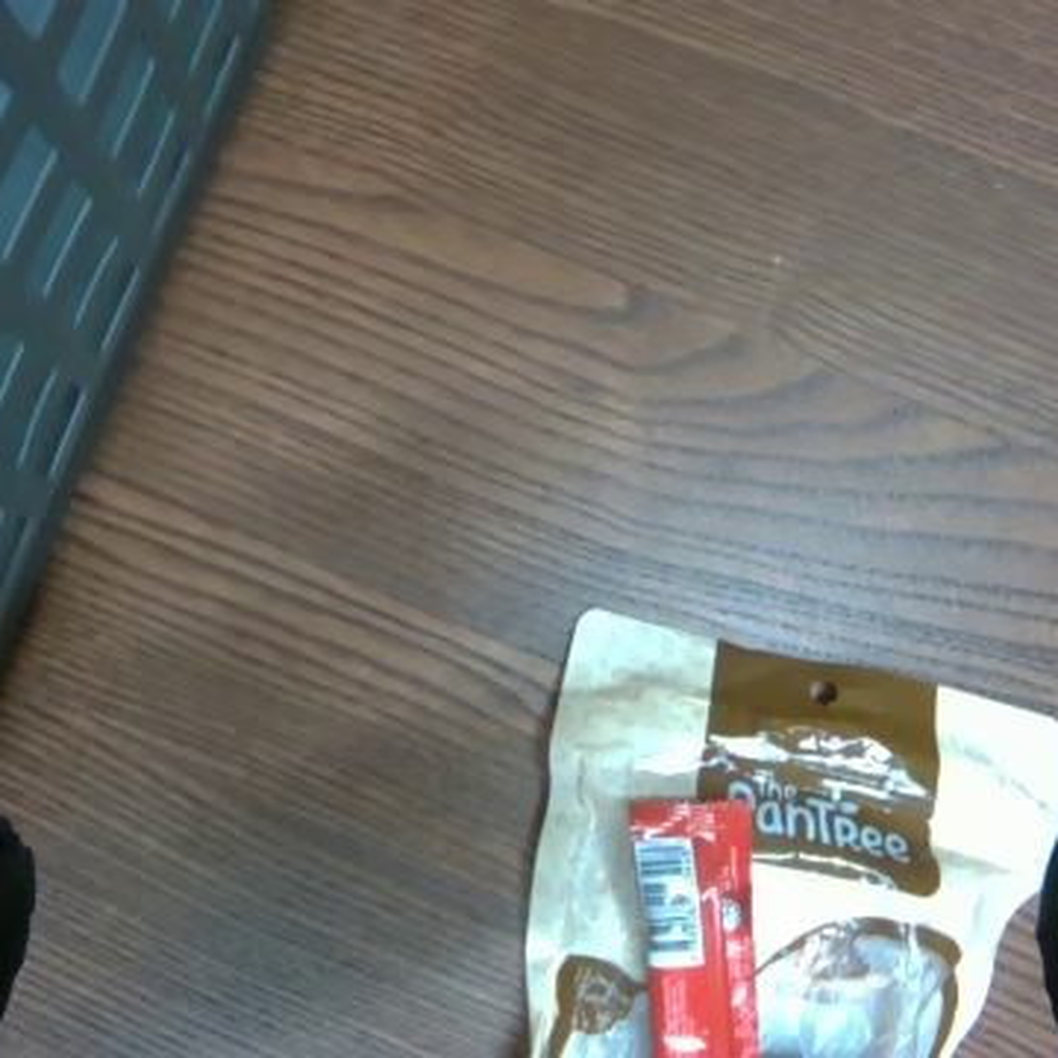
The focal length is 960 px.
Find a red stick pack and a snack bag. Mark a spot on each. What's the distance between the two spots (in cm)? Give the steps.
Red stick pack: at (689, 836), depth: about 26.0 cm
Snack bag: at (891, 774), depth: about 27.7 cm
Offset across the image: about 6.3 cm
Depth offset = 27.7 - 26.0 = 1.7 cm
Straight-line distance = sqrt(offset across the image^2 + depth offset^2) = sqrt(6.3^2 + 1.7^2) = 6.5 cm
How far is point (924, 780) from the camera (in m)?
0.278
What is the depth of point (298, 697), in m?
0.292
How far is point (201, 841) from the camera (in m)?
0.286
